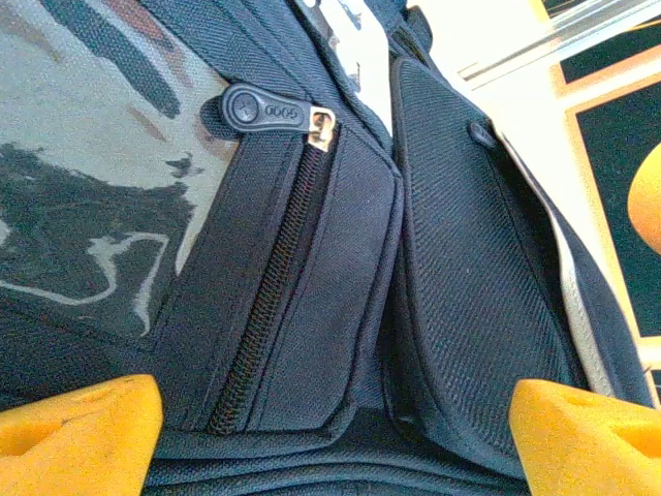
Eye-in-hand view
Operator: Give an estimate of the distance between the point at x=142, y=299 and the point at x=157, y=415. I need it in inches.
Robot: 1.1in
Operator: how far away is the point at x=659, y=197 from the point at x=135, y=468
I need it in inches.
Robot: 24.6in
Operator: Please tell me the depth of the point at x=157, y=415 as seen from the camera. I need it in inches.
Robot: 3.7in
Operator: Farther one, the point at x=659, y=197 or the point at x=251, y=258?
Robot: the point at x=659, y=197
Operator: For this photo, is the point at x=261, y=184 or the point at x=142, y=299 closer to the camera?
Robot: the point at x=142, y=299
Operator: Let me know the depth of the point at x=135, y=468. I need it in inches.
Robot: 3.2in
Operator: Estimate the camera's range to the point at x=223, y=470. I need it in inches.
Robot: 3.9in
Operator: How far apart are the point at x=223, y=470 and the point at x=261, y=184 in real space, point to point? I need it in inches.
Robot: 3.1in
